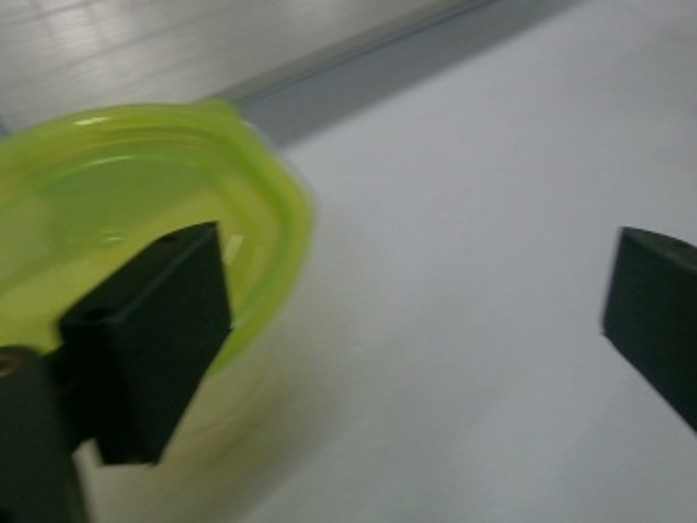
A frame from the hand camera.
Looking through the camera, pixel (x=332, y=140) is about 24.3cm away.
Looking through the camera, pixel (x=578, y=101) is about 26.7cm away.
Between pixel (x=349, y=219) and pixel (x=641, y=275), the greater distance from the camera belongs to pixel (x=349, y=219).
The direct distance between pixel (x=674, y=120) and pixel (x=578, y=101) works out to 5.6cm.
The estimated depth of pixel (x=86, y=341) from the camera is 7.0cm.
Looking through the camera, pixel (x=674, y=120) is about 25.9cm away.
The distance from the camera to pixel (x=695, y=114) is 26.2cm.
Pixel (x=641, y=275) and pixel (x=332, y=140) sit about 18.4cm from each other.
